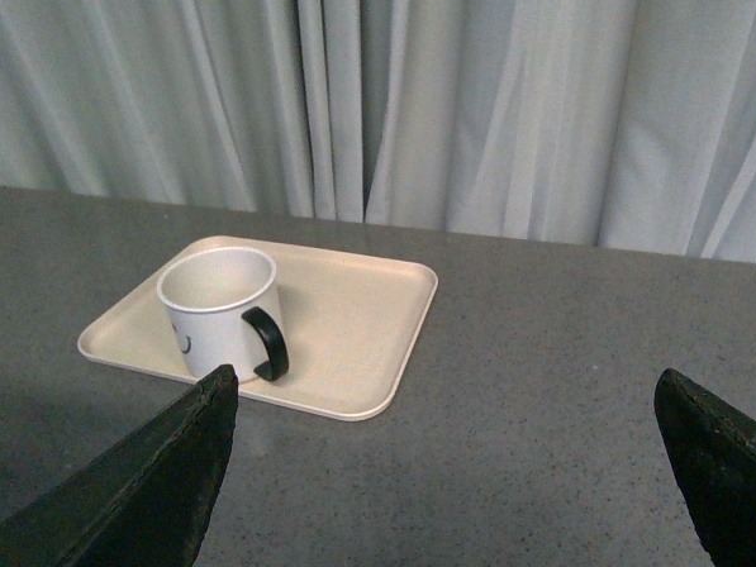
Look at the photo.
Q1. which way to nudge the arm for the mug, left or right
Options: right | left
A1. left

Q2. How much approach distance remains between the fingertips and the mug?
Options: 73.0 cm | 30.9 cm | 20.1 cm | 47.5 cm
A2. 30.9 cm

